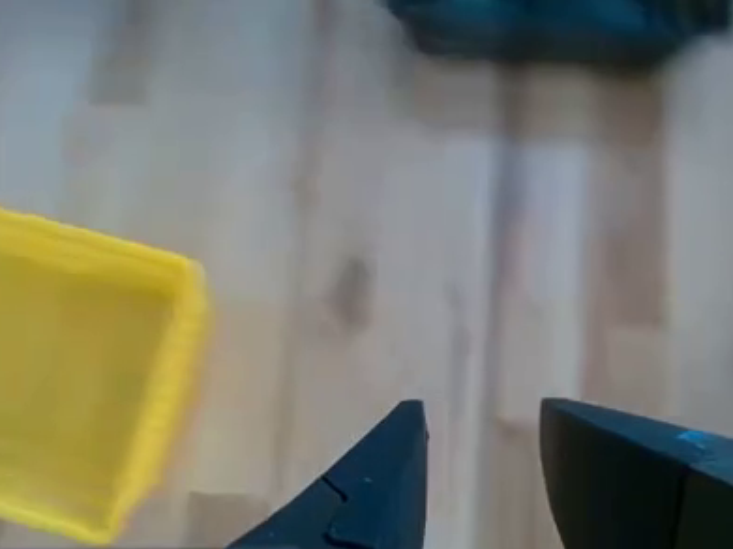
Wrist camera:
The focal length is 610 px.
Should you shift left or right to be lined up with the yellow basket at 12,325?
Left
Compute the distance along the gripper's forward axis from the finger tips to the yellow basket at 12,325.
About 178 millimeters
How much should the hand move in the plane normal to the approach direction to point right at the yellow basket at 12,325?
Left 213 millimeters and down 49 millimeters
